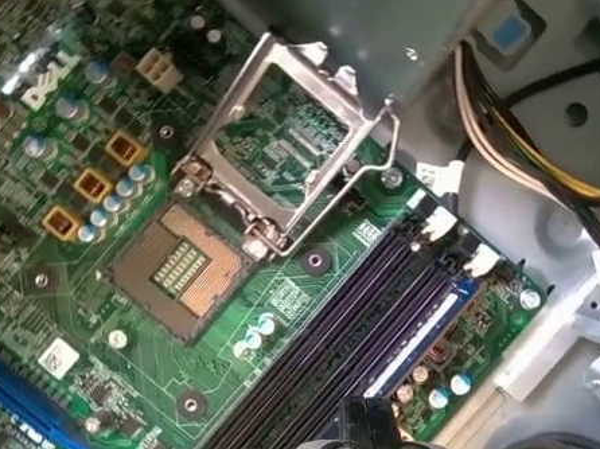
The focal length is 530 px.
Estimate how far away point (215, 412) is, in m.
0.208
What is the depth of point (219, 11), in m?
0.199
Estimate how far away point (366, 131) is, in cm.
17.6
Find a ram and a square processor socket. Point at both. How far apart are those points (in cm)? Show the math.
Ram: at (415, 335), depth ~ 20.0 cm
Square processor socket: at (186, 261), depth ~ 20.4 cm
Difference across the image ~ 9.1 cm
Depth difference = 20.4 - 20.0 = 0.4 cm
Distance = sqrt(difference across the image**2 + depth difference**2) = sqrt(9.1**2 + 0.4**2) = 9.1 cm
